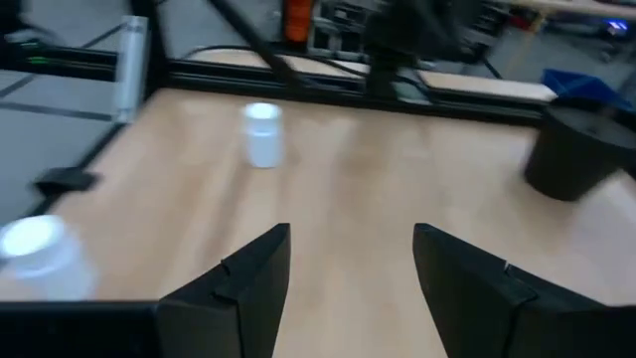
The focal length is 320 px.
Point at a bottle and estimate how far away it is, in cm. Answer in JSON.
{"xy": [263, 120], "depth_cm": 36.1}
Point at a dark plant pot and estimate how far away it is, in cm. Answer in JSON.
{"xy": [579, 154], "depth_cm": 35.8}
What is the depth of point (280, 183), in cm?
38.2
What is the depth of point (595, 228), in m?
0.379
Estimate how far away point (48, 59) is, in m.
0.510
